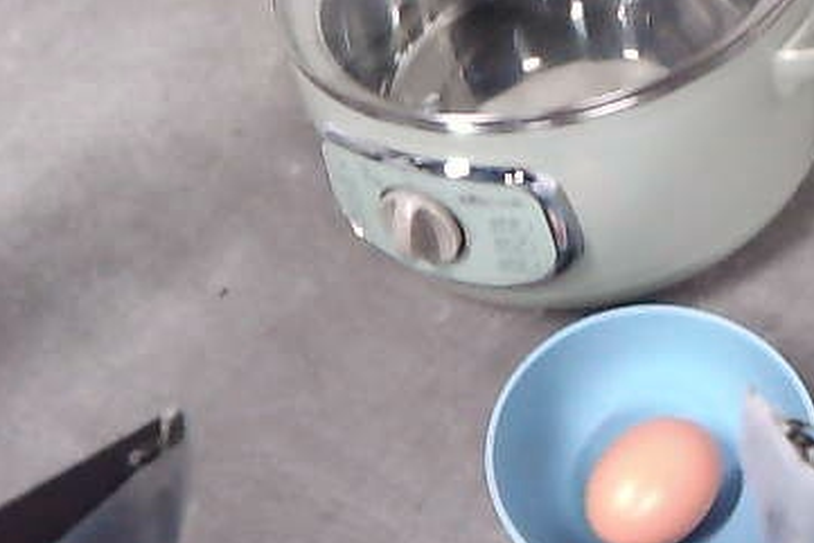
Your fingertips get to the smooth oval egg near (655, 481) if you move the hand 7 cm to the right, 15 cm down and 20 cm forward.
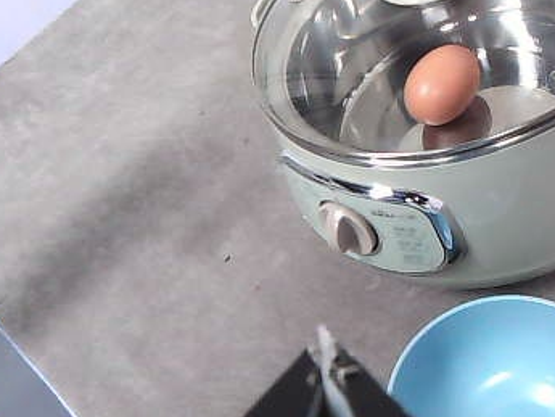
Your fingertips get to the blue plate near (515, 380) if you move the hand 10 cm to the right, 15 cm down and 22 cm forward.
